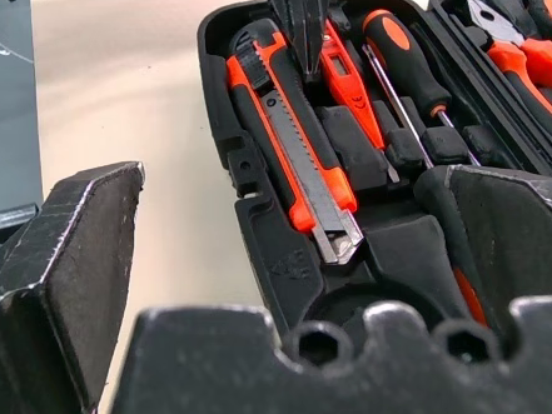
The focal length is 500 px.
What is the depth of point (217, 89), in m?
0.246
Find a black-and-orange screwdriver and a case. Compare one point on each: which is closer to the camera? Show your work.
Black-and-orange screwdriver: at (389, 40), depth ~ 27.6 cm
Case: at (523, 213), depth ~ 7.5 cm
Compare the depths: 7.5 < 27.6
Answer: case
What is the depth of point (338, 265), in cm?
19.7
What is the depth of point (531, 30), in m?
0.293
